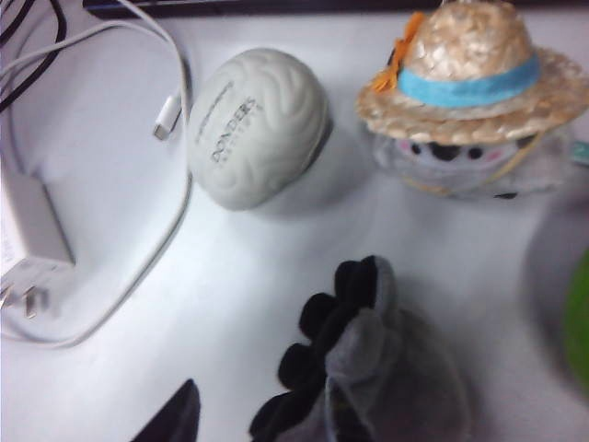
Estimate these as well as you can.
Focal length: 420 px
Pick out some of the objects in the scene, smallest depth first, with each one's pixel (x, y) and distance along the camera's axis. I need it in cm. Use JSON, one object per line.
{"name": "plush toy", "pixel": [371, 369], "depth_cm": 10.7}
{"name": "straw hat", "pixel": [464, 73], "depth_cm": 12.4}
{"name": "gray brain stress ball", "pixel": [260, 119], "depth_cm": 16.4}
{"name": "white power adapter", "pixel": [35, 255], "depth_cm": 22.0}
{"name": "white USB cable", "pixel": [176, 104], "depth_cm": 23.8}
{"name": "black cable", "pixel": [61, 33], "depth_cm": 29.7}
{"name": "black cable", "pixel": [9, 30], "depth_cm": 32.1}

